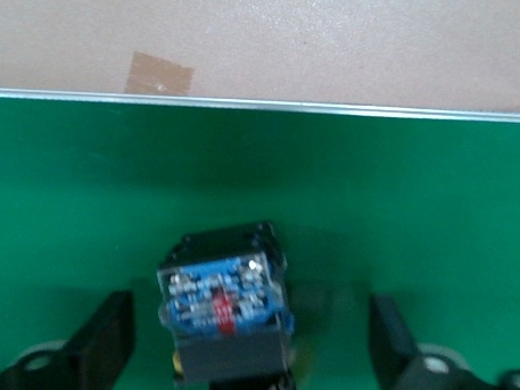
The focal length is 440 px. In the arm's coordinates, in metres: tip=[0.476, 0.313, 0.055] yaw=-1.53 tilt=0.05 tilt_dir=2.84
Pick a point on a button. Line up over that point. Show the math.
Button: pixel (224, 313)
Going straight down, the gripper lands at: (254, 308)
Error right in the image ≈ -0.005 m
Error up in the image ≈ 0.020 m
Image right, in the arm's axes = (cos(yaw), sin(yaw)) = (cos(-1.53), sin(-1.53)) = (0.041, -0.999)
Image up, in the arm's axes = (-sin(yaw), cos(yaw)) = (0.999, 0.041)
Move = error right * image right + error up * image up = -0.005 * (0.041, -0.999) + 0.020 * (0.999, 0.041) = (0.020, 0.006) m
Goal = tip + move = (0.476, 0.313) + (0.020, 0.006) = (0.496, 0.319) m
Length of the move = sqrt(0.020^2 + 0.006^2) = 0.021 m
Lined up before moving (within 0.02 m)? 0.021 >= 0.02, so no
